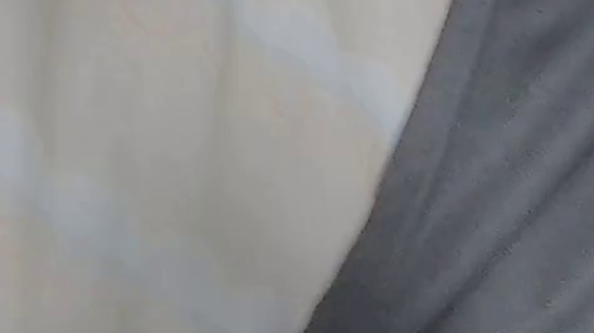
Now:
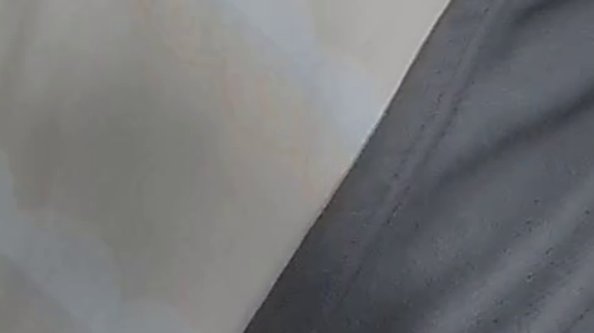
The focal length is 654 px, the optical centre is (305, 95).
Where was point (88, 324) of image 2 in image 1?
[315, 72]
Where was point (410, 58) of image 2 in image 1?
out of view
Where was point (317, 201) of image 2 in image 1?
out of view
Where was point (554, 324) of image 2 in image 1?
out of view
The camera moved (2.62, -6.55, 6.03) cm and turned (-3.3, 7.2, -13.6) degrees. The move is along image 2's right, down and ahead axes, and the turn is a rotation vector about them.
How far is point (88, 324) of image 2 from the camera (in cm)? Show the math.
Match in image 1: (315, 72)
Lens distortion: too large to triangulate
Estimated depth ≈ 12.5 cm
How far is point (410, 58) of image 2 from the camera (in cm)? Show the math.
Match in image 1: out of view, so can't triangulate
Estimated depth ≈ 17.5 cm
